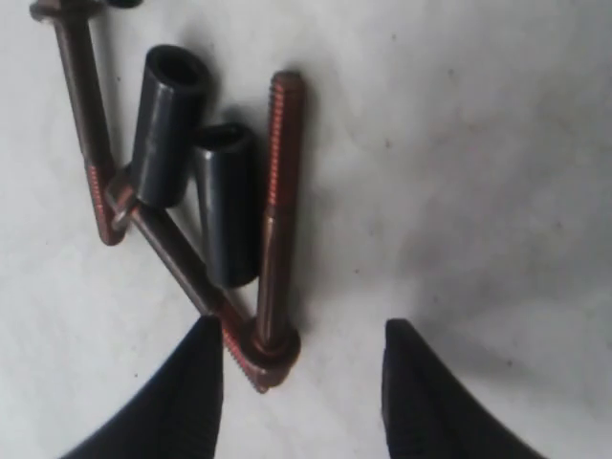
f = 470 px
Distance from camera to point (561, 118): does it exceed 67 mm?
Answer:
Yep
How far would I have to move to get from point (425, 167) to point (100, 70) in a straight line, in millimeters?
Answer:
Best guess: 93 mm.
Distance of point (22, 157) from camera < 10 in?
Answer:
Yep
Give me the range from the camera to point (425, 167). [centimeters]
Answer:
10 cm from the camera.
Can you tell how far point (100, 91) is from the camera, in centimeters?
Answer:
Roughly 13 cm.
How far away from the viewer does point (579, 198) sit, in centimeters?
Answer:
Approximately 9 cm.
